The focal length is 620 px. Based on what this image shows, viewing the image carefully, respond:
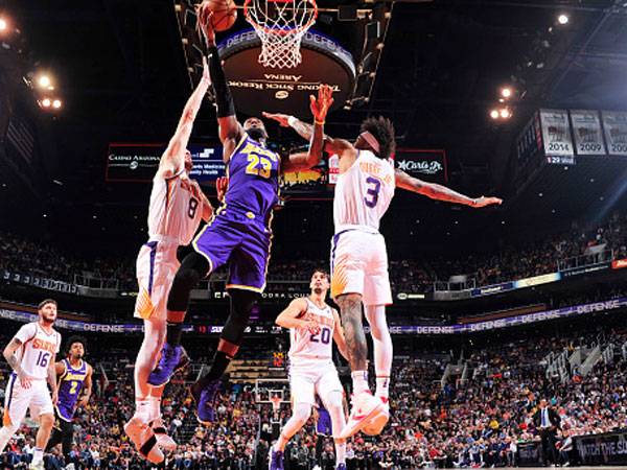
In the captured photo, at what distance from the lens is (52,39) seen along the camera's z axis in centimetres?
2100

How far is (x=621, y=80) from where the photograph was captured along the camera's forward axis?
77.2 ft

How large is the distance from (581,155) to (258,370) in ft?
55.6

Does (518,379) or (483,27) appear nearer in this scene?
(483,27)

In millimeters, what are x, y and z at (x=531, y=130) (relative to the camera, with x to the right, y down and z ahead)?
(8637, -4163, 24484)

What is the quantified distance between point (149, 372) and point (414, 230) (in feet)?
93.6

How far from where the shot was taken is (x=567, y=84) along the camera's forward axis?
23.6 meters

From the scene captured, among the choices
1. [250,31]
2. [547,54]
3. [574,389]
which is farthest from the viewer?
[574,389]

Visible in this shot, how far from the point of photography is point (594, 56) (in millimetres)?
21125

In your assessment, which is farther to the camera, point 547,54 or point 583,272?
point 583,272

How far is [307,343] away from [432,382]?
23.0 metres

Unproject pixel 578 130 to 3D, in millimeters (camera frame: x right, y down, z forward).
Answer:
(10119, -4012, 23594)

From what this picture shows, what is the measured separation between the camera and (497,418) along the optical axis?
894 inches

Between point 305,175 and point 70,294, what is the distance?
14.1 m

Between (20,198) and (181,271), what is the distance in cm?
2578

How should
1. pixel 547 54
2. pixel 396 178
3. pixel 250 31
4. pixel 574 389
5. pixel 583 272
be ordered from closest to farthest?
pixel 396 178 → pixel 250 31 → pixel 547 54 → pixel 574 389 → pixel 583 272

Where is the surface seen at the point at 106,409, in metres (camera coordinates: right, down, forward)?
(-8.23, 6.94, 24.50)

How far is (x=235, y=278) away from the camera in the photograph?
4.97 metres

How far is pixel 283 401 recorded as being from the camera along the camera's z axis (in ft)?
79.2

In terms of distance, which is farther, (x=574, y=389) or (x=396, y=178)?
(x=574, y=389)

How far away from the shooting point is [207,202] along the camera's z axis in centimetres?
609

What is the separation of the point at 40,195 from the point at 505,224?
74.0 feet

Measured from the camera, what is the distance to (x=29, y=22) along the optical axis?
64.1 ft
